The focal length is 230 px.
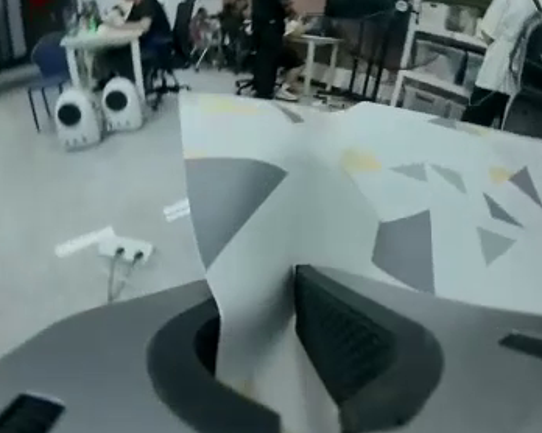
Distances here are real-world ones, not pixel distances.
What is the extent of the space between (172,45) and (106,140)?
3.583 feet

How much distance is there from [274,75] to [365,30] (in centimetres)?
125.6

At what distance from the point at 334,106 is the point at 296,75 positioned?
592 millimetres

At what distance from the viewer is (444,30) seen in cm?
122.1

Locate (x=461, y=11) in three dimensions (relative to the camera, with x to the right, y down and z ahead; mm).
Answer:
(1529, -1518, 1051)

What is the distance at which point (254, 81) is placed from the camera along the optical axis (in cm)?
210.8

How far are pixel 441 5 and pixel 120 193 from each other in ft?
8.80

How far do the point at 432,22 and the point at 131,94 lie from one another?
2.55 m

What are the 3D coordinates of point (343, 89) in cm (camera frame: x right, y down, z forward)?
(96.9, -165.8, 271.8)

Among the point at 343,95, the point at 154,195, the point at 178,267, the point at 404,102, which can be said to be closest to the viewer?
the point at 178,267

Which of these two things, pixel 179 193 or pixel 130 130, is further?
pixel 130 130

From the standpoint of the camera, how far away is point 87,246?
0.88 meters

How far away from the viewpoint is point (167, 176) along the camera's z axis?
127.5 centimetres

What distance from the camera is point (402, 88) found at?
5.799ft

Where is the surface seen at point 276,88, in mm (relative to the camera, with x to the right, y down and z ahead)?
(53, -1512, 2502)

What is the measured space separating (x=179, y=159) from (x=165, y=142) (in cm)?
27.5

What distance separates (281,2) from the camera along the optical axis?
4.715 feet

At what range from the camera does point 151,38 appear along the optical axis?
154.1 centimetres

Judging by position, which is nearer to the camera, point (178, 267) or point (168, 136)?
point (178, 267)

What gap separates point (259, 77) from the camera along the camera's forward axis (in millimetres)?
2031

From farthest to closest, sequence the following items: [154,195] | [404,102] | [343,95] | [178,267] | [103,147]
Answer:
[343,95] → [404,102] → [103,147] → [154,195] → [178,267]

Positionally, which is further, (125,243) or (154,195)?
(154,195)

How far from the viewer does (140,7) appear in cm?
137.4
